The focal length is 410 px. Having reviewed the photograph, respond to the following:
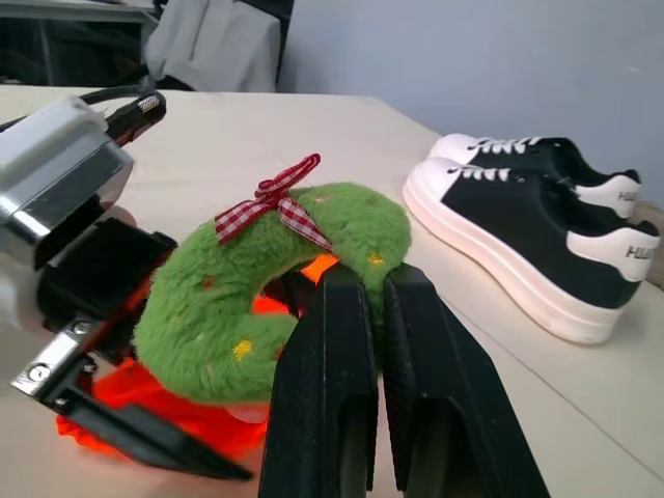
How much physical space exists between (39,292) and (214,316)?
0.292 feet

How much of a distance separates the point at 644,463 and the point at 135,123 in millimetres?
361

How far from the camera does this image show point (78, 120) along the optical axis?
0.412 ft

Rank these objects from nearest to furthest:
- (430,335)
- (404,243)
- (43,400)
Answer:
(430,335)
(404,243)
(43,400)

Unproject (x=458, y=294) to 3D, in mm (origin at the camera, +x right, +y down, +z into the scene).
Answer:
(118, 41, 372)

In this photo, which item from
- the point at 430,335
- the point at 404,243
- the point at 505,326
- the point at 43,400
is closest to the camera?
the point at 430,335

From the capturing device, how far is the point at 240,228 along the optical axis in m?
0.109

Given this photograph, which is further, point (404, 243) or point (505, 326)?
point (505, 326)

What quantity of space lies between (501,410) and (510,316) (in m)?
0.336

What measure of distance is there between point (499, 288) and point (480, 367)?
0.359 m

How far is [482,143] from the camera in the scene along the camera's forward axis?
1.756 ft

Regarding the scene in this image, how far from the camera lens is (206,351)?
10.2 centimetres

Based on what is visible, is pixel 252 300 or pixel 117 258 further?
pixel 117 258

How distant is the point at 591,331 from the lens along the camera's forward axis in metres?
0.351

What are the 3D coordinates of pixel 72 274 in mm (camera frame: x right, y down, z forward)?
(-93, 9, 148)

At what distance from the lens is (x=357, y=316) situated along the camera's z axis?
0.073m

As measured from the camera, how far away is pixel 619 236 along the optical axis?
12.56 inches

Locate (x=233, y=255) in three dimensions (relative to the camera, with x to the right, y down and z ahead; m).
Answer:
(-0.025, 0.002, 0.110)

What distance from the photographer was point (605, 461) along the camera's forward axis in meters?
0.265

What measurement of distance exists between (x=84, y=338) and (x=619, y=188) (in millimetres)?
492

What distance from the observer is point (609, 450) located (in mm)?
272

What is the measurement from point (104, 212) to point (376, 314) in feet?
0.399
